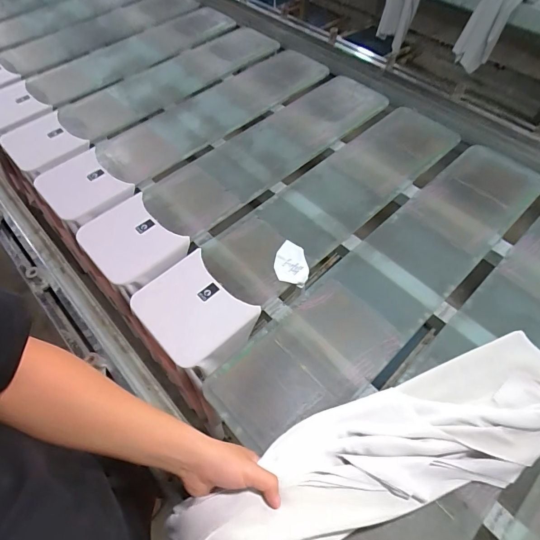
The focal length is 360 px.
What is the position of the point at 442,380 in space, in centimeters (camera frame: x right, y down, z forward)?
(28.0, 18.0, 58.5)

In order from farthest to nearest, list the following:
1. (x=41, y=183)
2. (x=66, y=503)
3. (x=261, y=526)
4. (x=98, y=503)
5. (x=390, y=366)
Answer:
(x=41, y=183) > (x=390, y=366) > (x=261, y=526) > (x=98, y=503) > (x=66, y=503)

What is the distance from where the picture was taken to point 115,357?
0.62m

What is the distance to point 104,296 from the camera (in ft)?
2.33

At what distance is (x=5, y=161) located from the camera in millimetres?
977

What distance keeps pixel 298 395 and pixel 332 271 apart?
0.828ft

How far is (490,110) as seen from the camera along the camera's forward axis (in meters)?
1.23

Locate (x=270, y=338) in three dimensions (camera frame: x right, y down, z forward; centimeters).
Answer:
(0.1, 12.4, 65.0)

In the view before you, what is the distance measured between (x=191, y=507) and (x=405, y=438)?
0.31 metres

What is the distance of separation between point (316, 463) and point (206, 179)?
2.092 feet

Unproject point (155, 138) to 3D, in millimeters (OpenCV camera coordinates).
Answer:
(-306, -352, 961)

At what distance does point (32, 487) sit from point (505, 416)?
606 millimetres

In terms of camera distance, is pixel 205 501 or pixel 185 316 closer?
pixel 205 501

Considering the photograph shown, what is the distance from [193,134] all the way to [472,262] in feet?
2.47

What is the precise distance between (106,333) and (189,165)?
1.457 feet

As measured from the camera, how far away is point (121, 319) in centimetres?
68.6

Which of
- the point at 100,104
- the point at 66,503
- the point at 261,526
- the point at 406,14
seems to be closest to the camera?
the point at 66,503

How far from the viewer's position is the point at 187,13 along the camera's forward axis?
173.8cm

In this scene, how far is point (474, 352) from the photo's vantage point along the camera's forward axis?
61.8 cm

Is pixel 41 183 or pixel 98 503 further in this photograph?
pixel 41 183

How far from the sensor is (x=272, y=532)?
429 mm

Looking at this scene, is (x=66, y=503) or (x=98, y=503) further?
(x=98, y=503)

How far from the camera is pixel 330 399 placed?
0.59 meters
